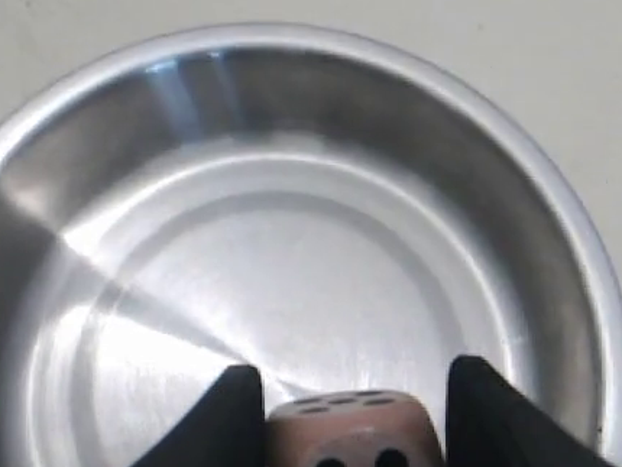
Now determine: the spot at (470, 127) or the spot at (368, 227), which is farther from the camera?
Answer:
The spot at (368, 227).
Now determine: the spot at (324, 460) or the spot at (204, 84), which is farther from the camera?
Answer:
The spot at (204, 84).
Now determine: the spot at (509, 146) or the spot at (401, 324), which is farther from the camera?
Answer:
The spot at (401, 324).
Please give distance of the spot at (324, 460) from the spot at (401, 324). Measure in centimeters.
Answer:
10.6 cm.
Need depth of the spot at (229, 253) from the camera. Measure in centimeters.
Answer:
22.1 cm.
